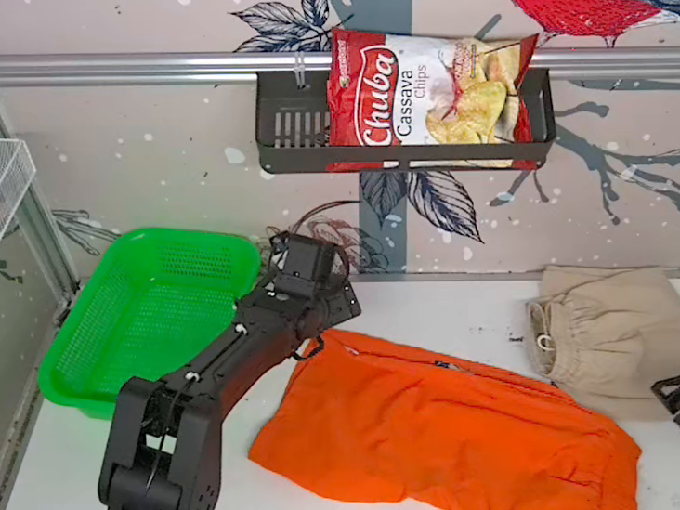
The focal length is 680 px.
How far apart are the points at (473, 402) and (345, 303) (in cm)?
27.7
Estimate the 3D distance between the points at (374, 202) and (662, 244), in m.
0.530
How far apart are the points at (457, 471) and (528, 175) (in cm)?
50.8
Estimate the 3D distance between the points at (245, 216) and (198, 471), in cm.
68.9
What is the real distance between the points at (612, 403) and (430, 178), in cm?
46.7
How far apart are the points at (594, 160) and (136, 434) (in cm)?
86.2
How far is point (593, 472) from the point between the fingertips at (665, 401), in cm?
14.6
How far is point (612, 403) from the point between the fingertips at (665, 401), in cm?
16.5
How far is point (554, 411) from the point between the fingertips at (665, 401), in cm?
18.3
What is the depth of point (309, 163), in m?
0.937
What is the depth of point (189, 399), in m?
0.601
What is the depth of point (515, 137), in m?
0.906
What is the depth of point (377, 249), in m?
1.237
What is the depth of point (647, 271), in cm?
121.5
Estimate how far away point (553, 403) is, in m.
1.014
